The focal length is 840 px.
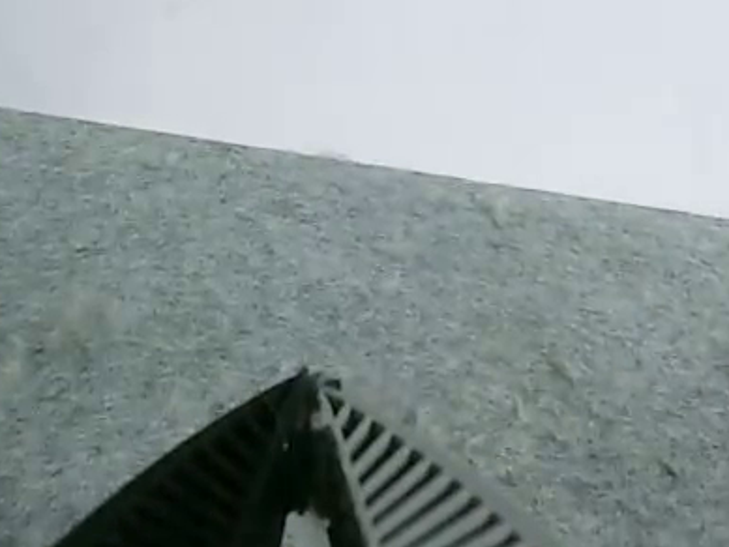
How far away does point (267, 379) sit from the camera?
1.028 ft

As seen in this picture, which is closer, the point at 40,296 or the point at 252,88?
the point at 40,296

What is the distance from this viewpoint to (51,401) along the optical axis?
0.935ft

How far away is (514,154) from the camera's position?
48.4 cm

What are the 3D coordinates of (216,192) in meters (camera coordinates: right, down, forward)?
(-0.074, -0.041, 0.422)

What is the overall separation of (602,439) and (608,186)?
0.217 metres

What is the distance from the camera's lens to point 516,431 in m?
0.316

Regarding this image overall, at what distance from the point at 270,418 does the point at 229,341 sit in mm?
211

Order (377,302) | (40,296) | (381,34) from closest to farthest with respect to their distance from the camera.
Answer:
1. (40,296)
2. (377,302)
3. (381,34)

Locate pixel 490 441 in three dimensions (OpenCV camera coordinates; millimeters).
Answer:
(46, 61, 308)

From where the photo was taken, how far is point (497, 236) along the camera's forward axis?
17.16 inches

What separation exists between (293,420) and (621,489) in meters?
0.215

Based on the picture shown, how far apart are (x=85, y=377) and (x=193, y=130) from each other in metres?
0.206

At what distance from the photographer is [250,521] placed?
99 mm

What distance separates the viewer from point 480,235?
0.434 meters

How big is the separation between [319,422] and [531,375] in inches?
9.42

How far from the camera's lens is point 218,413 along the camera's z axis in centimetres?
29.5

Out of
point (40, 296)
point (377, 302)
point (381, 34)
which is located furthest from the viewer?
point (381, 34)

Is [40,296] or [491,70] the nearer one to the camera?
[40,296]

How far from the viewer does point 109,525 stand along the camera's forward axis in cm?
9.5

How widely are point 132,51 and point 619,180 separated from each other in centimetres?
28.4

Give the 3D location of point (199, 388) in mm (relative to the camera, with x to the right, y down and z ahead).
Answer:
(-59, 41, 303)

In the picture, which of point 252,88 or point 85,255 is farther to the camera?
point 252,88
